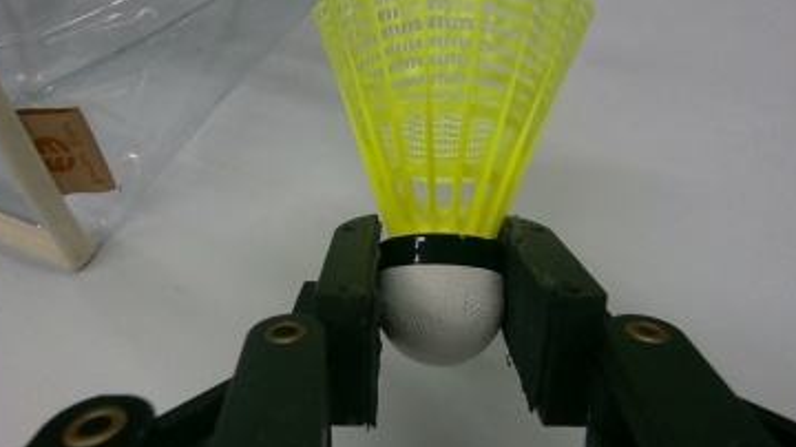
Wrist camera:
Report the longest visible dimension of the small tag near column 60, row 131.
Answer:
3.0 centimeters
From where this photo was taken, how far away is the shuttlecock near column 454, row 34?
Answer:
7.5 centimeters
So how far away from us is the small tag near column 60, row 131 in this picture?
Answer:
14.9 centimeters
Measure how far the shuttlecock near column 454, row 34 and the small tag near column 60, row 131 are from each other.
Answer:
13.6 centimeters
